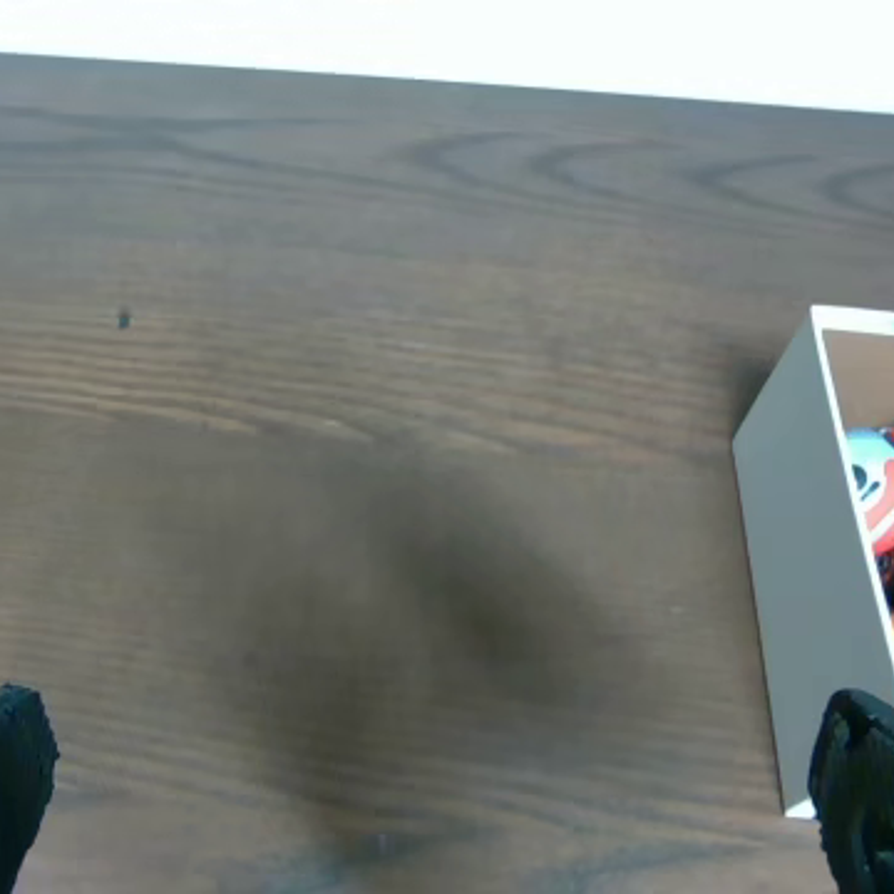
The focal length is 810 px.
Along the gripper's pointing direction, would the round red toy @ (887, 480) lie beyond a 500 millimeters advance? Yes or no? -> No.
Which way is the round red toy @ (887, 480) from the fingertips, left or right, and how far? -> Roughly 192 millimeters right.
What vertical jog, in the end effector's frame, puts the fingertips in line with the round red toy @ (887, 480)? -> Go 85 millimeters down.
